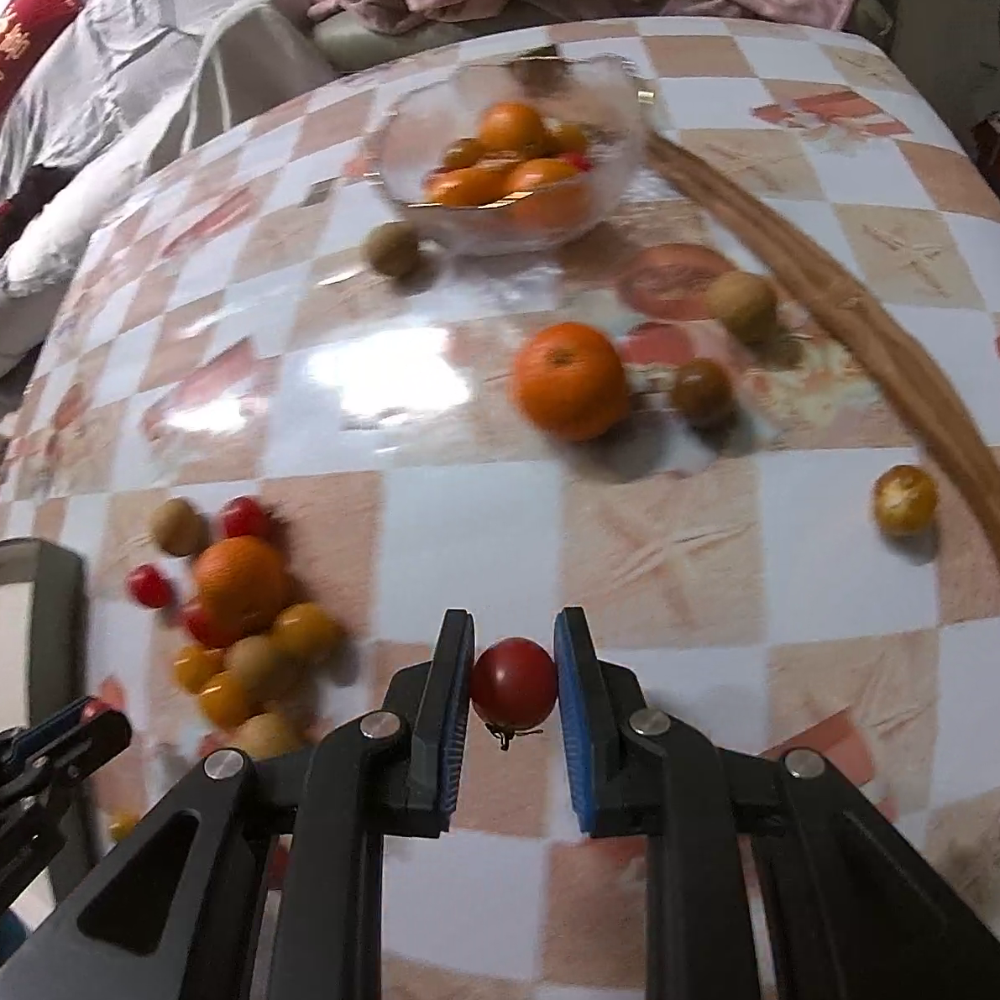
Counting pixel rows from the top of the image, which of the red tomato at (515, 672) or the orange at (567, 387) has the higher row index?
the red tomato
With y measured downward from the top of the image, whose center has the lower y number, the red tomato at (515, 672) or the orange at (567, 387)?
the orange
